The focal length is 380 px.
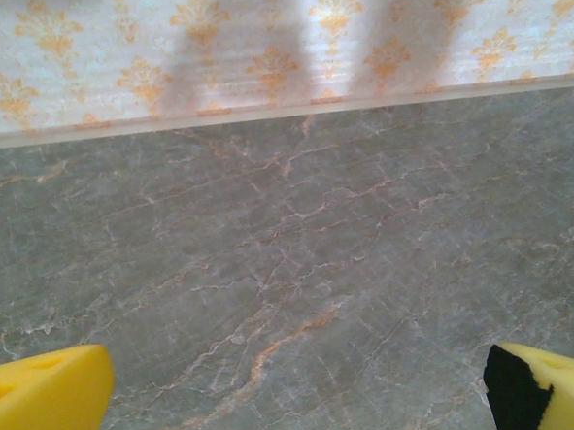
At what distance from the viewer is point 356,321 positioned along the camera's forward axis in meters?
0.297

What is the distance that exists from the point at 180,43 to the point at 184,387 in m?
0.334

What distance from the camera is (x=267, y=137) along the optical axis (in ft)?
1.401

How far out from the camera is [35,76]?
0.398 metres

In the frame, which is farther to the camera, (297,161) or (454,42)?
(454,42)

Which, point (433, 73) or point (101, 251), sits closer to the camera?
point (101, 251)

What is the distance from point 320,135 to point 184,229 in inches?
7.36

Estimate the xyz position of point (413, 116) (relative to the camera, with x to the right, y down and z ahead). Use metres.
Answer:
(0.150, -0.117, 0.455)

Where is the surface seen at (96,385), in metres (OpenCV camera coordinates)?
(-0.045, 0.040, 0.089)

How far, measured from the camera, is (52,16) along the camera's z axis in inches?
14.17

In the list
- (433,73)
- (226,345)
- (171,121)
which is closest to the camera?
(226,345)

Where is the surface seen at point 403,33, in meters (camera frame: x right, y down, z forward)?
(0.135, -0.211, 0.444)

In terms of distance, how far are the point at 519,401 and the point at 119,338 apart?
0.903 ft

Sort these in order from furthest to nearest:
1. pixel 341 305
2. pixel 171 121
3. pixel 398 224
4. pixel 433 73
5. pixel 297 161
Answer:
pixel 433 73, pixel 171 121, pixel 297 161, pixel 398 224, pixel 341 305

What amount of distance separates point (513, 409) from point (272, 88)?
1.428 ft

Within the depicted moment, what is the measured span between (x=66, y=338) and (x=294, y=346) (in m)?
0.171

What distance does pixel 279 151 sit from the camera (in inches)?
16.25

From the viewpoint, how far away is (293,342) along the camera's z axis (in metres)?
0.286

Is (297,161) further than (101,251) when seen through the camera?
Yes

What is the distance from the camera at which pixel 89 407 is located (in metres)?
0.086

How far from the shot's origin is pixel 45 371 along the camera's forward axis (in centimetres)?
7.6

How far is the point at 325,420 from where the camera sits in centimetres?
25.3

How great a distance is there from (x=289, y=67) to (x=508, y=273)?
31.6 cm
